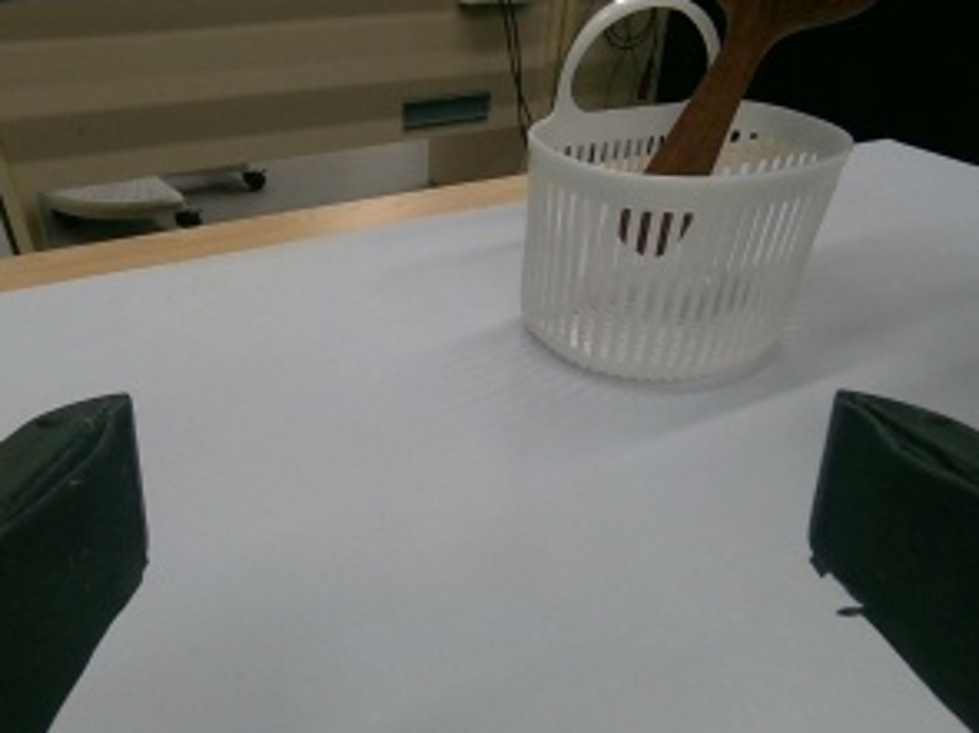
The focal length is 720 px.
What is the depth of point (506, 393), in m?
0.307
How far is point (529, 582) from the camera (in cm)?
22.4
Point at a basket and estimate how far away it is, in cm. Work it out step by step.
Position in the image: (665, 253)
Edges: (533, 145), (809, 248)
Span in pixels = √((809 − 533)² + (248 − 145)²) = 295 px
Actual span ≈ 12.0 cm
Distance = focal length × actual span ÷ span in pixels = 720 × 12.0 ÷ 295 = 29.3 cm
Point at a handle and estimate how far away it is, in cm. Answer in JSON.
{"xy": [605, 18], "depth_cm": 31.1}
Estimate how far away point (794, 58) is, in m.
1.191
